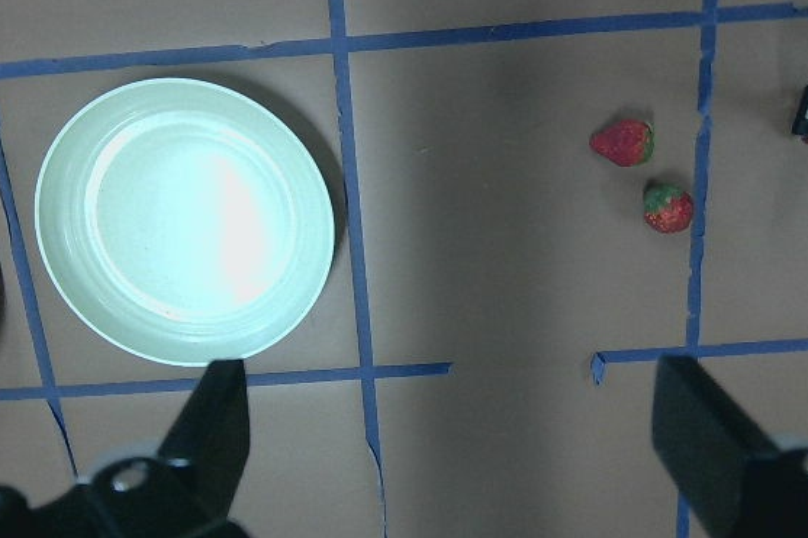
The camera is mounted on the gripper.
**Is the right half of the image free of the plate near (183, 215)?**
yes

**If the gripper closed right now aiming at the strawberry near (625, 142), on which side of the strawberry near (625, 142), from the camera's view, would the gripper close, left or right?**
left

